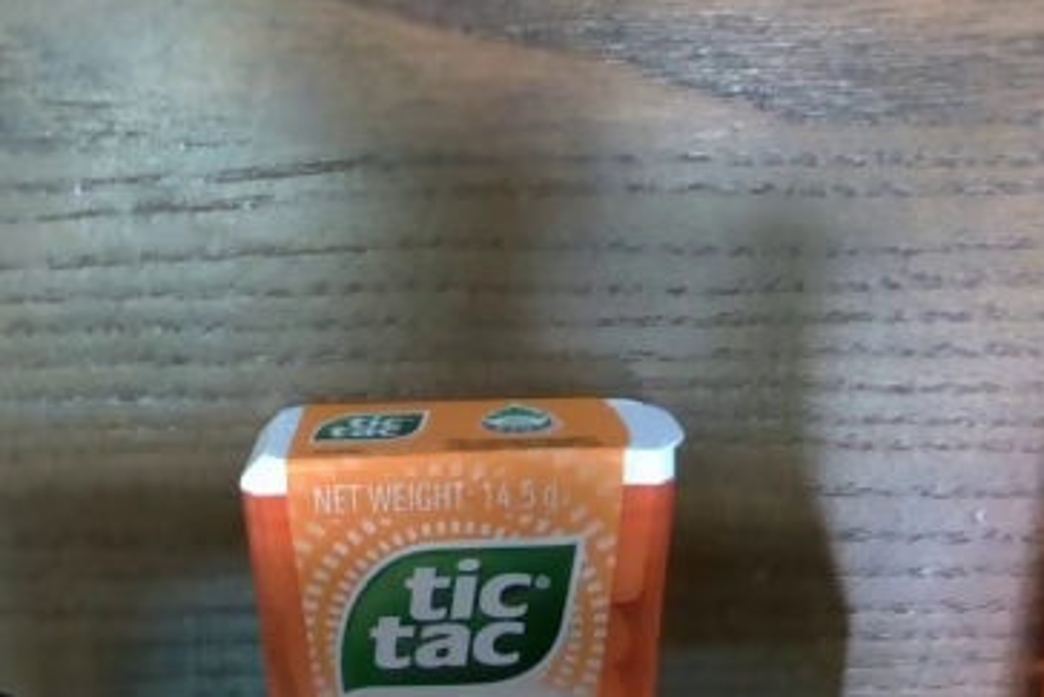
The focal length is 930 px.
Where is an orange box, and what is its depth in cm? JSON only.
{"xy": [454, 517], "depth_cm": 8.2}
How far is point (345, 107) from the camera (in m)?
0.086
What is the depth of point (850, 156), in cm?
8.8
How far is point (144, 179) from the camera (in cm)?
8.7
